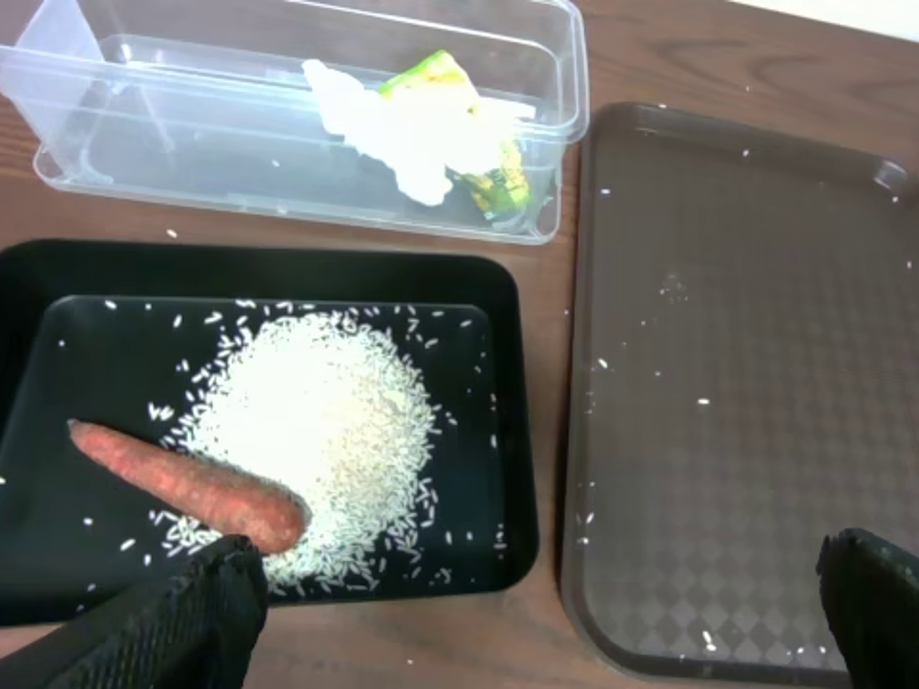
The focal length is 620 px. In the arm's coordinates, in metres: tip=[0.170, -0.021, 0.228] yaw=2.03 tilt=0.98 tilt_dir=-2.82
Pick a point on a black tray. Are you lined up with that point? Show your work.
Black tray: at (56, 360)
Going straight down, the gripper lands at: (432, 650)
Offset right in the picture ≈ -0.213 m
Offset up in the picture ≈ 0.135 m
Picture right, in the arm's axes = (cos(yaw), sin(yaw)) = (cos(2.03), sin(2.03)) = (-0.443, 0.896)
Picture up, in the arm's axes = (-sin(yaw), cos(yaw)) = (-0.896, -0.443)
Move = offset right × picture right + offset up × picture up = -0.213 × (-0.443, 0.896) + 0.135 × (-0.896, -0.443) = (-0.027, -0.251) m
Goal = tip + move = (0.170, -0.021) + (-0.027, -0.251) = (0.143, -0.272) m
Length of the move = √((-0.027)² + (-0.251)²) = 0.252 m
Lined up (within 0.02 m)? 0.252 ≥ 0.02, so no
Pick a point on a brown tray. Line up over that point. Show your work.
Brown tray: at (770, 289)
Going straight down, the gripper lands at: (432, 650)
Offset right in the picture ≈ 0.218 m
Offset up in the picture ≈ 0.238 m
Picture right, in the arm's axes = (cos(yaw), sin(yaw)) = (cos(2.03), sin(2.03)) = (-0.443, 0.896)
Picture up, in the arm's axes = (-sin(yaw), cos(yaw)) = (-0.896, -0.443)
Move = offset right × picture right + offset up × picture up = 0.218 × (-0.443, 0.896) + 0.238 × (-0.896, -0.443) = (-0.310, 0.090) m
Goal = tip + move = (0.170, -0.021) + (-0.310, 0.090) = (-0.140, 0.069) m
Length of the move = √((-0.310)² + 0.090²) = 0.323 m
Already lined up (within 0.02 m)? 0.323 ≥ 0.02, so no
